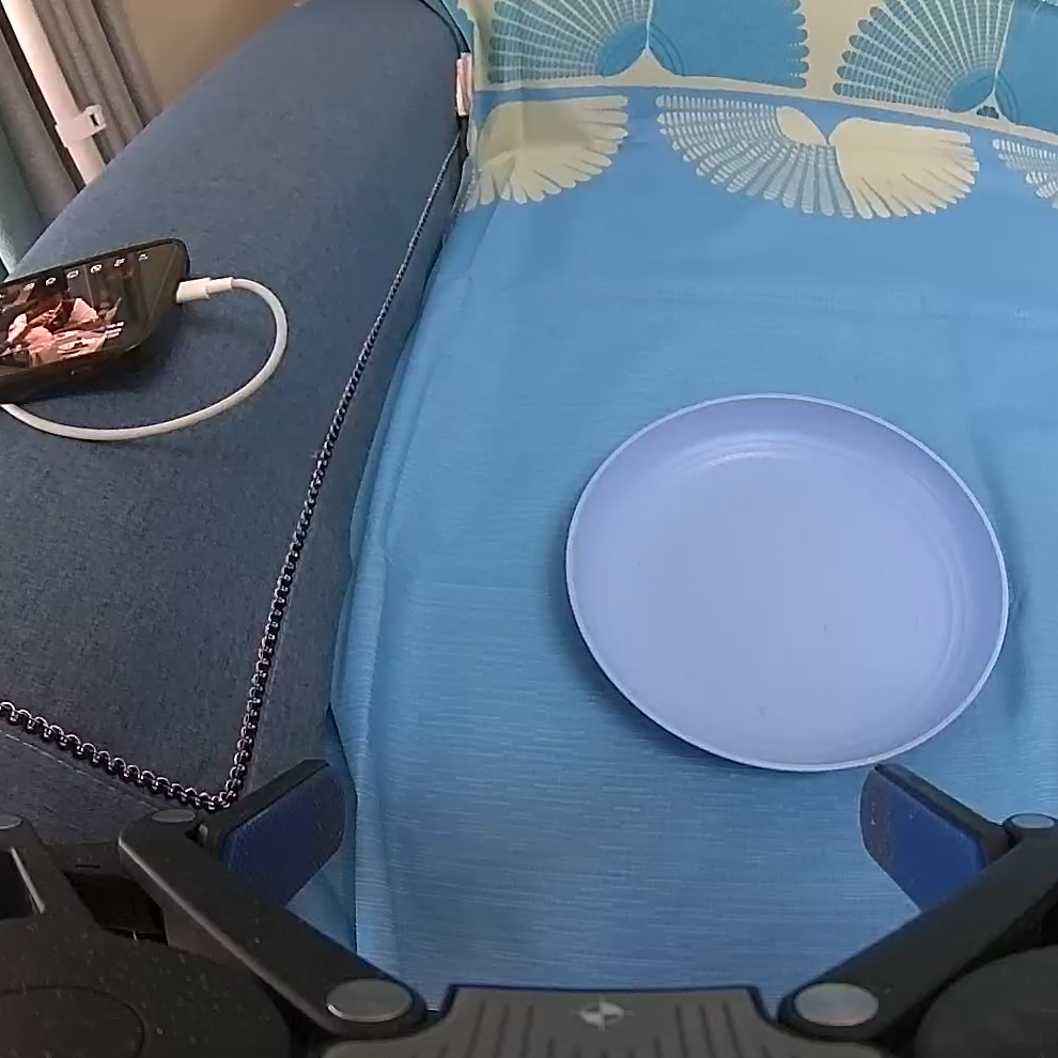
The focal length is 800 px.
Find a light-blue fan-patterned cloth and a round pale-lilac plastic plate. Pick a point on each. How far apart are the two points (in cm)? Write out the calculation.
Light-blue fan-patterned cloth: pixel (737, 290), depth ≈ 47.5 cm
Round pale-lilac plastic plate: pixel (951, 527), depth ≈ 34.9 cm
Offset in the image plane ≈ 17.7 cm
Depth offset = 47.5 − 34.9 = 12.6 cm
Straight-line distance = √(offset in the image plane² + depth offset²) = √(17.7² + 12.6²) = 21.7 cm
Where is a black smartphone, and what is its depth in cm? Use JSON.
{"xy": [26, 333], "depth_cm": 23.7}
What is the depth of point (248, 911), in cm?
7.2
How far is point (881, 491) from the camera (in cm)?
37.1
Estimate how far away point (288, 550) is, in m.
0.319
